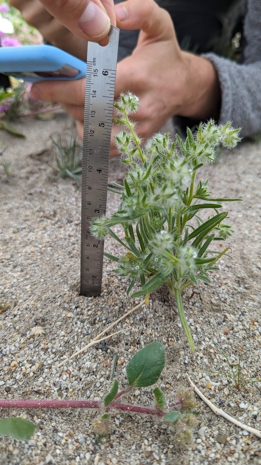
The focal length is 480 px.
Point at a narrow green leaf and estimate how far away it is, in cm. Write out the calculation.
Location: (217, 199)
Edges: (193, 197), (242, 200)
Size in the image = √((242 − 193)² + (200 − 197)²) = 49 px
Actual size ≈ 2.9 cm
Depth = focal length × actual size / size in the image = 480 × 2.9 / 49 = 28.4 cm
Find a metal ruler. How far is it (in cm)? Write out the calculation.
Location: (96, 154)
Edges: (87, 295), (111, 26)
Size in the image = √((111 − 87)² + (295 − 26)²) = 270 px
Actual size ≈ 16.4 cm
Depth = focal length × actual size / size in the image = 480 × 16.4 / 270 = 29.2 cm
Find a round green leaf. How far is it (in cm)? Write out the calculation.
Location: (146, 365)
Edges: (132, 385), (161, 344)
Size in the image = √((161 − 132)² + (385 − 344)²) = 50 px
Actual size ≈ 2.8 cm
Depth = focal length × actual size / size in the image = 480 × 2.8 / 50 = 26.9 cm
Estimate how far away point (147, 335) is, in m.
0.299
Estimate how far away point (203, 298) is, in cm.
32.3
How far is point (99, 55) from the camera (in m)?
0.279
